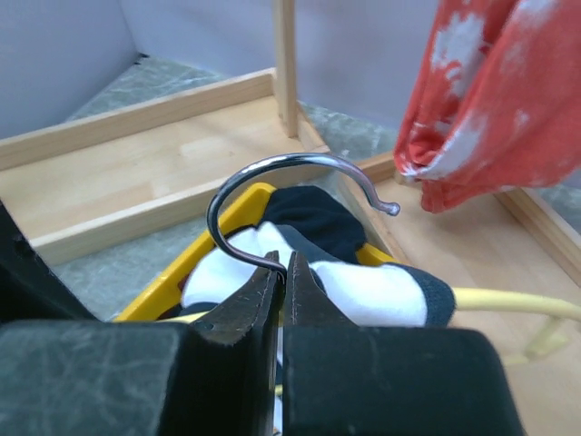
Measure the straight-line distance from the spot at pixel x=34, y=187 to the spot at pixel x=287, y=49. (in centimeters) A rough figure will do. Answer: I'd say 46 centimeters.
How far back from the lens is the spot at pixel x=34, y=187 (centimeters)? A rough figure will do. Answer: Depth: 57 centimeters.
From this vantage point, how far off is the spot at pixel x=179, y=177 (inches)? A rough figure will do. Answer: Depth: 23 inches.
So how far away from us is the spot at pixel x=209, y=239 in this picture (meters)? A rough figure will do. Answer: That's 0.45 meters.
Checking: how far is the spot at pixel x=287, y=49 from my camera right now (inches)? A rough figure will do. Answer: I'd estimate 19 inches.
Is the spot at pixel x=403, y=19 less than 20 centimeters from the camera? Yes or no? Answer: no
